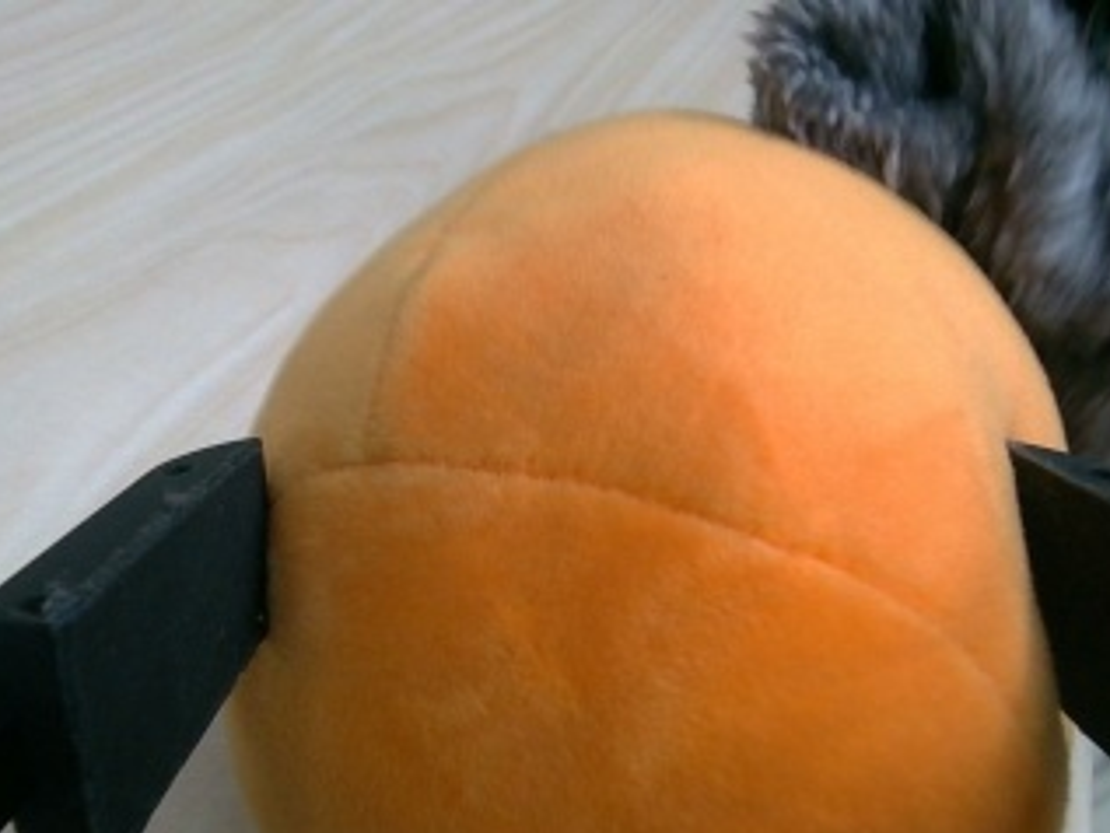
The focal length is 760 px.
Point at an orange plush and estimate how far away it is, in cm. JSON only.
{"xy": [653, 621], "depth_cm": 7.0}
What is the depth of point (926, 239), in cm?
8.8
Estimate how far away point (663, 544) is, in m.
0.07
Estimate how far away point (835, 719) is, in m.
0.07
